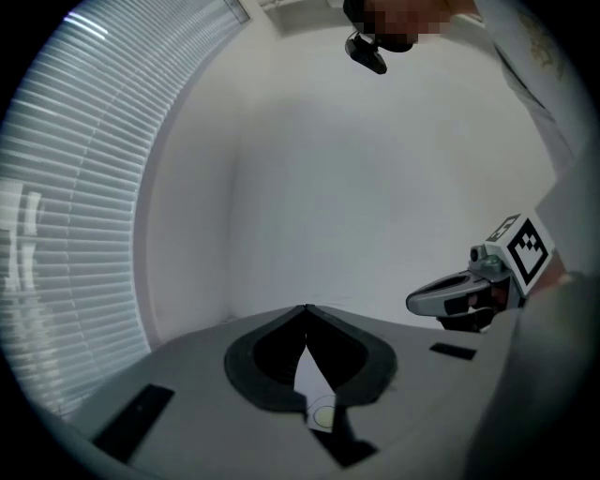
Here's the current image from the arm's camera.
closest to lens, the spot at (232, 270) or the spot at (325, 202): The spot at (325, 202)
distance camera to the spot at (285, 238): 41.0cm
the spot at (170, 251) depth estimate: 26.0cm
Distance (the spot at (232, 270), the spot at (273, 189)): 30.5cm
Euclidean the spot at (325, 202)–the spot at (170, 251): 41.6cm
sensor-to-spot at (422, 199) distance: 31.1cm
